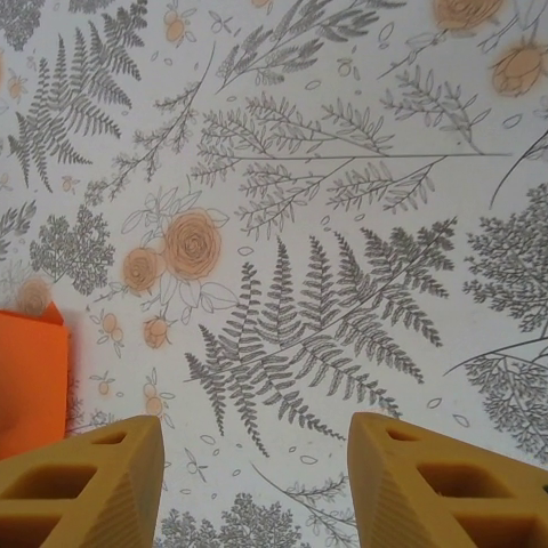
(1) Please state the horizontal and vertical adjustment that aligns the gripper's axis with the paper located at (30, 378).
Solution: It's 15.4 centimetres to the left and 12.9 centimetres down in the gripper's frame.
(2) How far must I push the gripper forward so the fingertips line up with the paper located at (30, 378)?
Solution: Looks like 17.6 centimetres.
